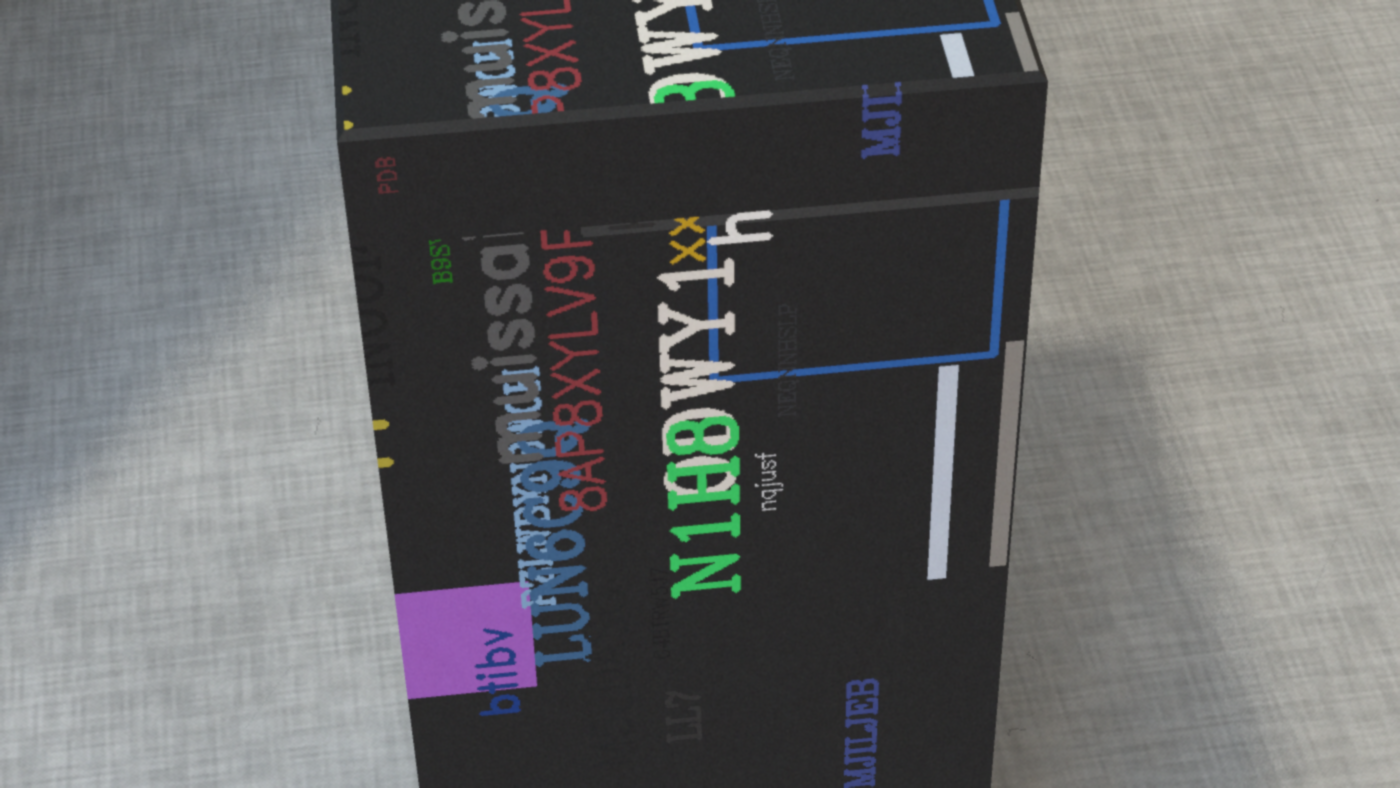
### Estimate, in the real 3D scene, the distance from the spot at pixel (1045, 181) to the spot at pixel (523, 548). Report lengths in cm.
Approx. 26.2 cm

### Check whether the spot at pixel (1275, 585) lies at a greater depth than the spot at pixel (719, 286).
Yes

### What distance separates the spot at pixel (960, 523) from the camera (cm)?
Approx. 31.2 cm

